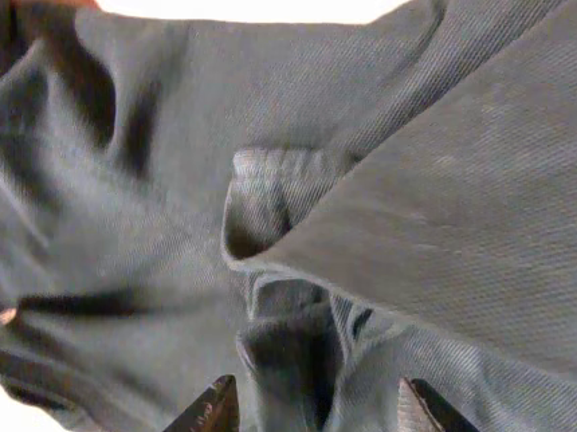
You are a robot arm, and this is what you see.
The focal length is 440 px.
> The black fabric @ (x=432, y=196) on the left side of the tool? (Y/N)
N.
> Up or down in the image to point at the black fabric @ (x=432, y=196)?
up
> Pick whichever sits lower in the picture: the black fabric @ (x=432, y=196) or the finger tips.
The finger tips.
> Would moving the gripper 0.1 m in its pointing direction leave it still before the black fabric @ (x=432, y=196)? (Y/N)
N.
